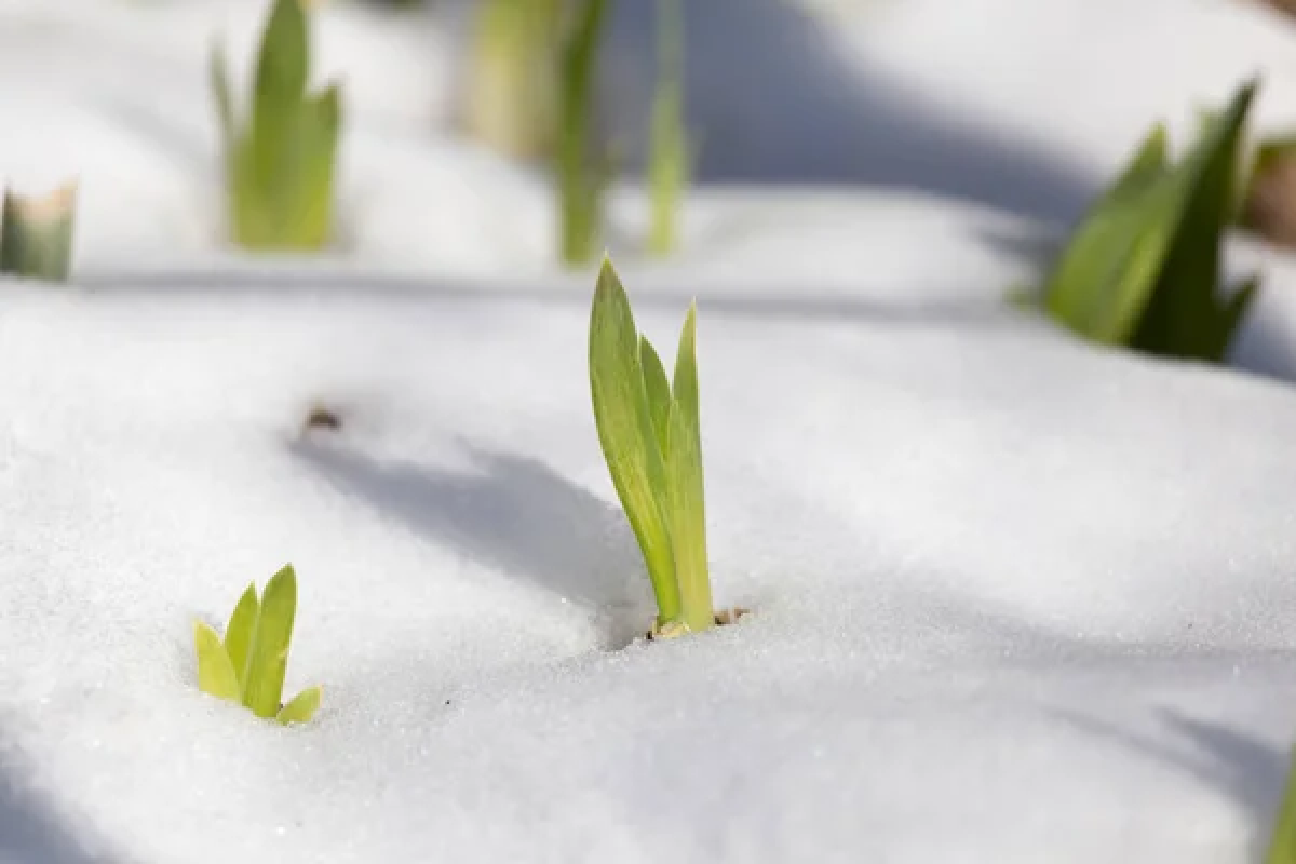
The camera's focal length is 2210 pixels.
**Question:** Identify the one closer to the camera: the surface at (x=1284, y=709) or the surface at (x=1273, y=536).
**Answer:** surface at (x=1284, y=709)

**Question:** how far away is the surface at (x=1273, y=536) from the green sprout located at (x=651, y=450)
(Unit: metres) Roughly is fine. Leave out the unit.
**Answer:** 0.16

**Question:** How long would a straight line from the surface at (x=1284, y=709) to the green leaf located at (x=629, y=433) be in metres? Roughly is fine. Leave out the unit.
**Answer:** 0.15

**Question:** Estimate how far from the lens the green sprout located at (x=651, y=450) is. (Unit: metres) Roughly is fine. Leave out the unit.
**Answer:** 0.48

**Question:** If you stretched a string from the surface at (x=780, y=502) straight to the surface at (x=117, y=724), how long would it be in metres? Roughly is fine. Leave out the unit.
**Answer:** 0.18

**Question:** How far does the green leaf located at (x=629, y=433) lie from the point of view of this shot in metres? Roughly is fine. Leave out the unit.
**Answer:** 0.48

